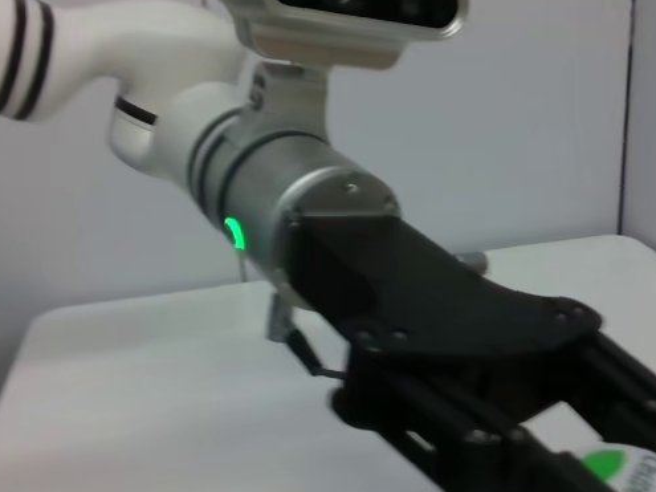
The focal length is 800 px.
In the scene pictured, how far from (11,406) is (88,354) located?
8.1 cm

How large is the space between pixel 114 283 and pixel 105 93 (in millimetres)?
179

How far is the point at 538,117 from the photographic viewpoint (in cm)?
79.9

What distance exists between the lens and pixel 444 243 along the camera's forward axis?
82.8 centimetres

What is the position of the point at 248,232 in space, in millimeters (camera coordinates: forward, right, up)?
(307, -30, 5)

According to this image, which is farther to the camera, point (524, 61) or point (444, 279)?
point (524, 61)

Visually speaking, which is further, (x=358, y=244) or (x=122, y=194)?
(x=122, y=194)

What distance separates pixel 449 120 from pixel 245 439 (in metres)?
0.385

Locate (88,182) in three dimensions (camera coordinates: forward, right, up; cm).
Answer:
(72.4, -21.2, 5.6)

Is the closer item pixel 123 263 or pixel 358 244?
pixel 358 244

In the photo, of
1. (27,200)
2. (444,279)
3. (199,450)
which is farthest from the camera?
(27,200)

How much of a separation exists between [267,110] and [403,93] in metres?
0.462

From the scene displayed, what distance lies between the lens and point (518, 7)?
2.470 ft

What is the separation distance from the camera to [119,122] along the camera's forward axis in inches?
17.11

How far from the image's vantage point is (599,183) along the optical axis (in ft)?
2.760

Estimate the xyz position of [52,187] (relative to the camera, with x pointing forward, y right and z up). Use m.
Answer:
(0.719, -0.242, 0.051)

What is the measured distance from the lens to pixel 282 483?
50.5cm

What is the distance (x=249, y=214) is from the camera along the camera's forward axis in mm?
305

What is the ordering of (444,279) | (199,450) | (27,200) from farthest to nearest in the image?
1. (27,200)
2. (199,450)
3. (444,279)

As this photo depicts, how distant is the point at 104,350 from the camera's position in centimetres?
68.5

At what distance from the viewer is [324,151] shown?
308 mm

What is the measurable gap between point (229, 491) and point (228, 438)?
5.6 cm

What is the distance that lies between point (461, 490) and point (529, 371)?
43mm
